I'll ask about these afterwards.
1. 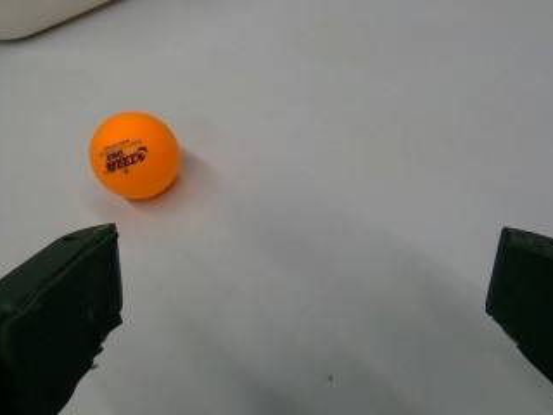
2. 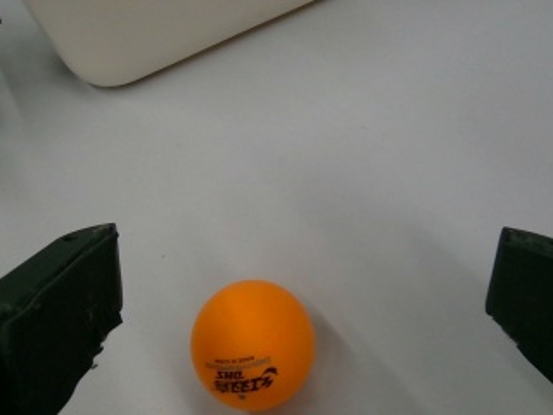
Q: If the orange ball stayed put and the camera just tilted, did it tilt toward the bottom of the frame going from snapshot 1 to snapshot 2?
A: No
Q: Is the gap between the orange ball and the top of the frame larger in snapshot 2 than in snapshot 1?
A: Yes
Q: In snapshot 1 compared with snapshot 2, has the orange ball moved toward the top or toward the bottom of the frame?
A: Toward the top
